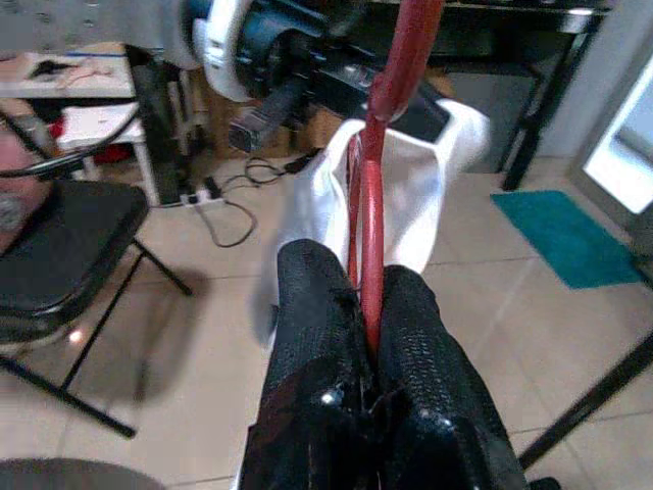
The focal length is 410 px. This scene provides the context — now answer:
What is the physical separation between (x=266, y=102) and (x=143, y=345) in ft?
3.239

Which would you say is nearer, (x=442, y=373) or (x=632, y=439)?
(x=442, y=373)

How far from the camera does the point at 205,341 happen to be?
101.5cm

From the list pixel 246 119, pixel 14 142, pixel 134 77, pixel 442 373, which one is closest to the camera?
pixel 442 373

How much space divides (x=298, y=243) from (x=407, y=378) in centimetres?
5.4

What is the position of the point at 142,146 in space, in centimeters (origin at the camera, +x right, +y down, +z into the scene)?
(-57.2, -28.7, 124.8)

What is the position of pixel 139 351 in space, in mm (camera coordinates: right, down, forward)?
(-464, 273, 996)

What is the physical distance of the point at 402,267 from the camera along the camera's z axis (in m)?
0.092

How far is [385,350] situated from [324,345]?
0.010 metres

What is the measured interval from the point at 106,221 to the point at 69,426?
45.7 cm

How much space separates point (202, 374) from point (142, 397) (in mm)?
139

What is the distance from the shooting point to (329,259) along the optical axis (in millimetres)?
96

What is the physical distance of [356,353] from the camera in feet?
0.216

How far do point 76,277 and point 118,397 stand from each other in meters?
0.346

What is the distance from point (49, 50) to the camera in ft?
0.656

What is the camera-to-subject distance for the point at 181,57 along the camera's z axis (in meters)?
0.208

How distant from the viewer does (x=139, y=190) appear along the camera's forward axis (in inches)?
35.86

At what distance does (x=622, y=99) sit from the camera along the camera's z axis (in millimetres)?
1347

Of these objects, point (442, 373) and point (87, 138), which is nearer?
point (442, 373)

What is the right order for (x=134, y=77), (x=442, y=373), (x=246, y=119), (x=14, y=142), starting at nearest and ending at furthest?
(x=442, y=373) → (x=246, y=119) → (x=14, y=142) → (x=134, y=77)

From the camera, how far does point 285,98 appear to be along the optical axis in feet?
0.598

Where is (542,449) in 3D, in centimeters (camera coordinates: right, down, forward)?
(31.1, 30.6, 59.6)

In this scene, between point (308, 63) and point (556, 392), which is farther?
point (556, 392)
